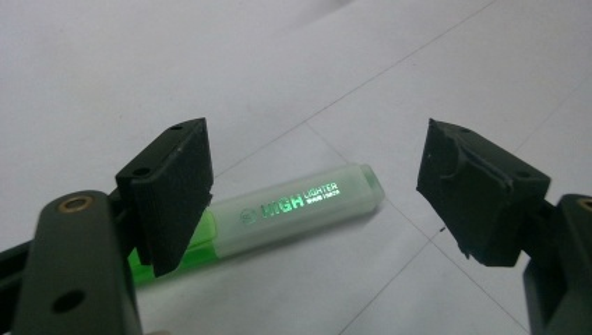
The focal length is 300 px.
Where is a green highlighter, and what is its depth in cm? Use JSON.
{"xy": [260, 218], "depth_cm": 13.3}
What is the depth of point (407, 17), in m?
0.238
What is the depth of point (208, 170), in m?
0.110
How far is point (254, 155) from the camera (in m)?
0.165
